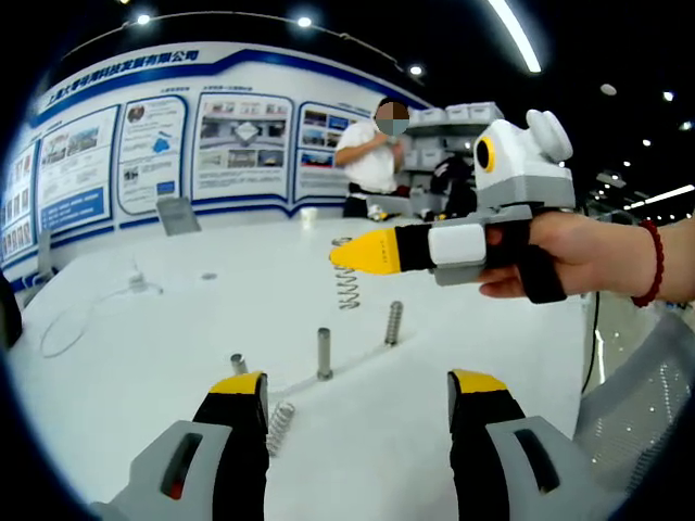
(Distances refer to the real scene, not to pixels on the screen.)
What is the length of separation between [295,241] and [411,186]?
267.0 cm

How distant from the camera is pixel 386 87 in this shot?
2.378 metres

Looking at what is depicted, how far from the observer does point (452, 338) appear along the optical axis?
0.285 metres

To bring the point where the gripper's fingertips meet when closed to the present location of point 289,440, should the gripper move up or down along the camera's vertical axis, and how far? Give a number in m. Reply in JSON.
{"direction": "down", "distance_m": 0.080}

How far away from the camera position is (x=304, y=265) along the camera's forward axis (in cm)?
52.9

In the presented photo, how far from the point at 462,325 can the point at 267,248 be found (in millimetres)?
551

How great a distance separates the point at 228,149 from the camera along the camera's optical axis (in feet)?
5.429

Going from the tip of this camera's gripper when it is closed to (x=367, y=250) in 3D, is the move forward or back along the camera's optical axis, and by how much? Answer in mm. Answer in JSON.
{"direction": "forward", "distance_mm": 20}

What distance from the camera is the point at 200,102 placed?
1298 mm

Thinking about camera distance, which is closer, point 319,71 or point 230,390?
point 230,390

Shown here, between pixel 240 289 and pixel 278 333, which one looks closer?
pixel 278 333

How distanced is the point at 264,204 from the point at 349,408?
220.3 centimetres

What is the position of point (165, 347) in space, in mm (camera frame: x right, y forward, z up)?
(-238, 205, -103)

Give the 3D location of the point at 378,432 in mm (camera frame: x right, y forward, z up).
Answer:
(20, 154, -138)

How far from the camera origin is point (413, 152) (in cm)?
261.5

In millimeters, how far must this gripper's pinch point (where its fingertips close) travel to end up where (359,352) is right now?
149

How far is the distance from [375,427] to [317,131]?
253.6cm

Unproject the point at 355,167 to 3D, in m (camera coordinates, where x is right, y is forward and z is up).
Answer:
(0.010, 1.499, 0.686)

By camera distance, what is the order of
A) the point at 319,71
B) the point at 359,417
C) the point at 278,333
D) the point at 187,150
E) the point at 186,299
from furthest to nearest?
the point at 319,71
the point at 187,150
the point at 186,299
the point at 278,333
the point at 359,417

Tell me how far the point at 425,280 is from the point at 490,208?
1.132ft

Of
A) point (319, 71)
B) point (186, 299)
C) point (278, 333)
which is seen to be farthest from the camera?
point (319, 71)

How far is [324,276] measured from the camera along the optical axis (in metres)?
0.470

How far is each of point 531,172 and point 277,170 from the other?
2.287 meters

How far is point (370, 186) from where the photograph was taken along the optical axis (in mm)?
1528

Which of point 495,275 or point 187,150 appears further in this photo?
point 187,150

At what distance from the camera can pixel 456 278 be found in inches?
5.32

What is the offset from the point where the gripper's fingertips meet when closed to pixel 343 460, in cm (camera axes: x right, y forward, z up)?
(-1.1, 1.1, -8.7)
